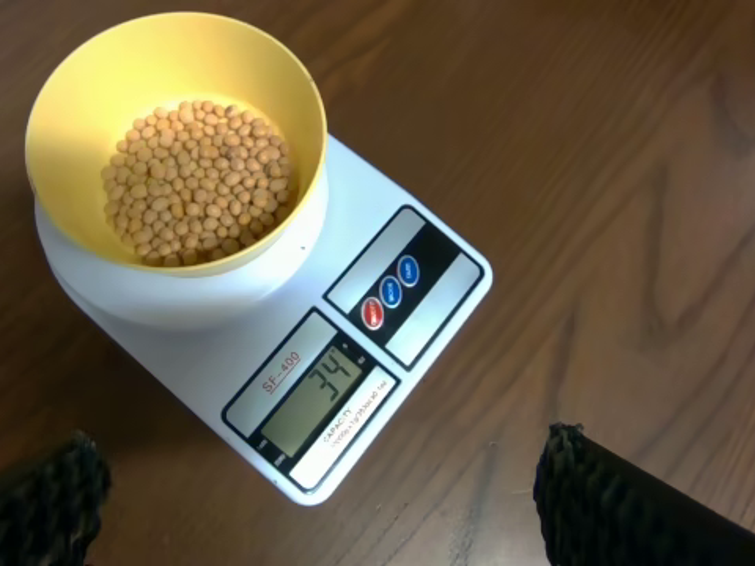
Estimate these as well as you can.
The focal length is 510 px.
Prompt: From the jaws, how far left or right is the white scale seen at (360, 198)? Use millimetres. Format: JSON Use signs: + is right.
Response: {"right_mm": 18}

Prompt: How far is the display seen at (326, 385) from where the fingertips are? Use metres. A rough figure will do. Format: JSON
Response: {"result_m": 0.15}

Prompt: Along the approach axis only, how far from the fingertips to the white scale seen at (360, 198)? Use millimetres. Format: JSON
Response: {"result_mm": 187}

